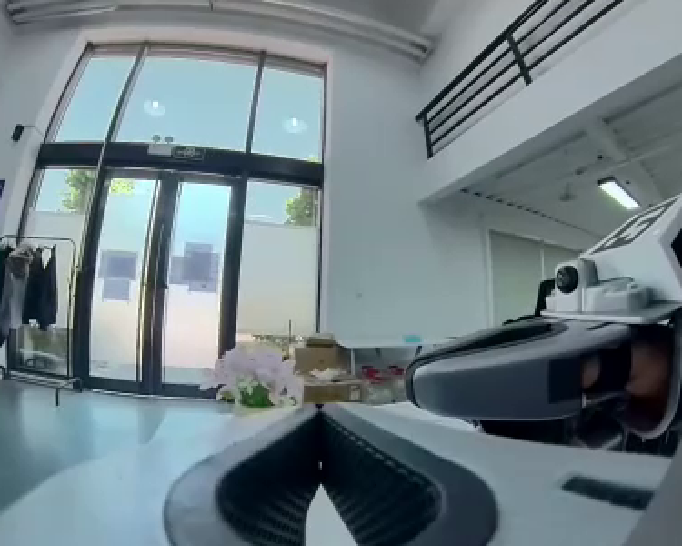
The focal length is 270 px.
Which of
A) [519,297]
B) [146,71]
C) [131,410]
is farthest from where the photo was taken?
[519,297]

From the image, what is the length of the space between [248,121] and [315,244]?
178.4 cm

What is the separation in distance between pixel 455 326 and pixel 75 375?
4.336m

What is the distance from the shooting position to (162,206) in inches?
100.48

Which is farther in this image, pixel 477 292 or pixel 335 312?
pixel 477 292

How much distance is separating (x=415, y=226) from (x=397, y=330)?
1258mm

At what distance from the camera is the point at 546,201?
3.547 metres

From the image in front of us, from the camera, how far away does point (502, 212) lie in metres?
3.843

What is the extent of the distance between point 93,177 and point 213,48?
240.9cm

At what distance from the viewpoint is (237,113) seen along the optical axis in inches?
118.08

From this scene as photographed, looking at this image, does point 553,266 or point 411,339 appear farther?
point 553,266

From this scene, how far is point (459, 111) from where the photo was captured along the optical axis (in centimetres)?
287.8

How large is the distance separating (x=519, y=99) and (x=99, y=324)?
14.563 ft

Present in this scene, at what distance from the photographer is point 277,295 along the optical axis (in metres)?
2.903

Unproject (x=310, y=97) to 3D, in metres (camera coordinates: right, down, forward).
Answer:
(-0.385, -2.407, 3.364)

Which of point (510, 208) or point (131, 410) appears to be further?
point (510, 208)

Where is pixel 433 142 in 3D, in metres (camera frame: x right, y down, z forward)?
(1.230, -1.686, 3.339)

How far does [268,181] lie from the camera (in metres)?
3.030

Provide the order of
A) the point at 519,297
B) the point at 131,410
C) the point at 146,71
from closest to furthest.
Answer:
the point at 131,410, the point at 146,71, the point at 519,297

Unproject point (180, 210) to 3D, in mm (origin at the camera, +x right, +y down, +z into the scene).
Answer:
(-1717, -684, 2635)

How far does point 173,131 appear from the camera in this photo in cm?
270.5

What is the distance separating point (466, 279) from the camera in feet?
11.436

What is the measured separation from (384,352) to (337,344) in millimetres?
484
